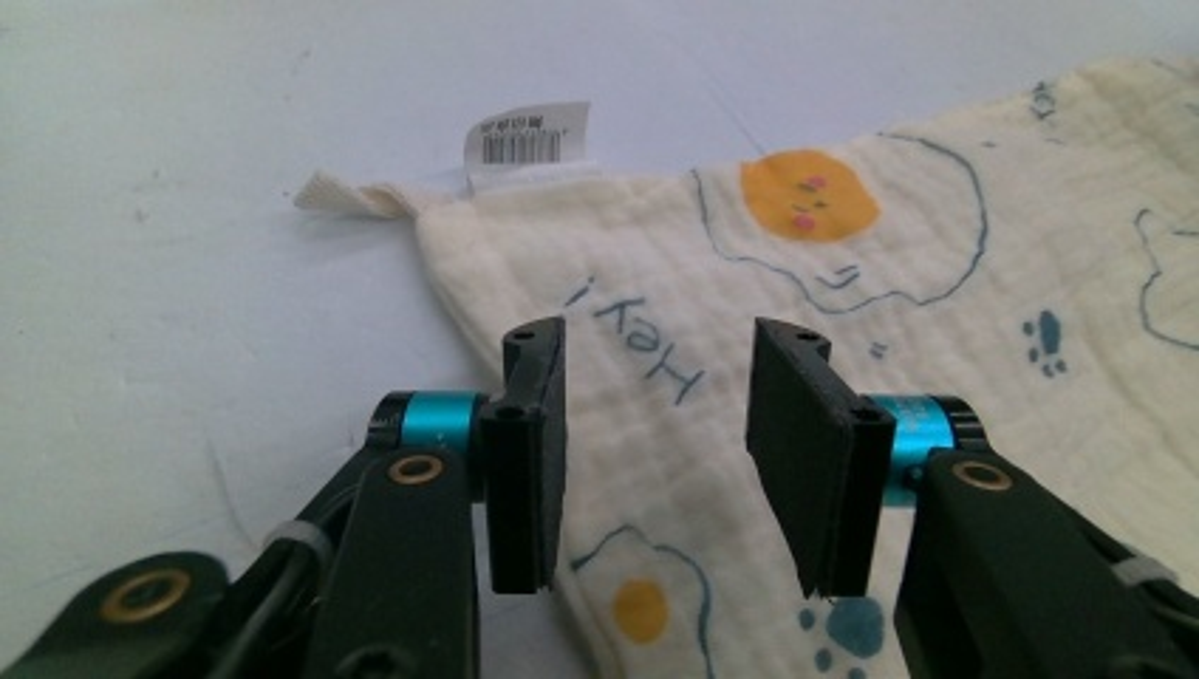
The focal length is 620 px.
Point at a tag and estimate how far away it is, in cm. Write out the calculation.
Pixel: (527, 145)
Edge pixels: (464, 154), (584, 137)
Apparent span = sqrt((584 - 464)**2 + (154 - 137)**2) = 121 px
True span ~ 3.2 cm
Depth = focal length * true span / apparent span = 620 * 3.2 / 121 = 16.4 cm
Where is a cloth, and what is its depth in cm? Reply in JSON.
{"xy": [971, 241], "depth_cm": 16.4}
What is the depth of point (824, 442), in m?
0.075
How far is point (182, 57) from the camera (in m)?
0.157
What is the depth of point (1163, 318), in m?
0.165
